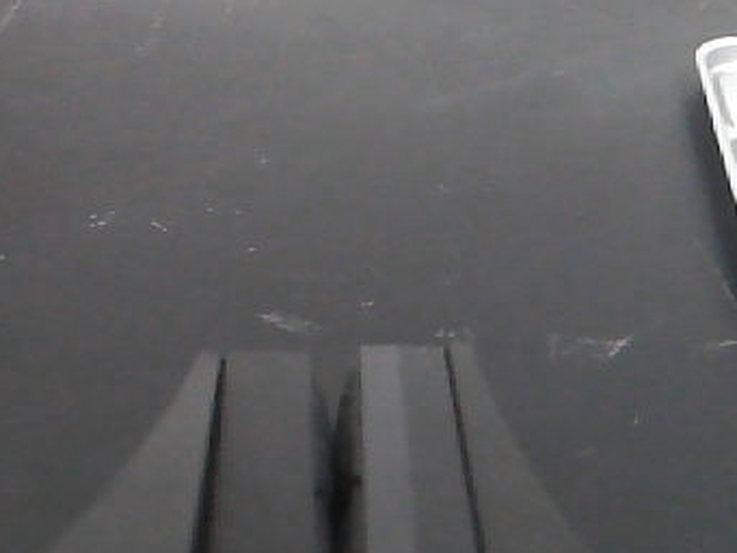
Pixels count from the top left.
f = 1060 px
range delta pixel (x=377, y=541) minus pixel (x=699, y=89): -33 cm.
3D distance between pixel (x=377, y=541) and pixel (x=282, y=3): 42 cm.
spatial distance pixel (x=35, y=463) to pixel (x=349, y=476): 21 cm.
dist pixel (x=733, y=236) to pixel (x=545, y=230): 6 cm.
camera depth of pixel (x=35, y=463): 29 cm.
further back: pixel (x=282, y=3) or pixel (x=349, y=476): Pixel (x=282, y=3).
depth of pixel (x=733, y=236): 35 cm.
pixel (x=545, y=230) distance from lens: 35 cm.
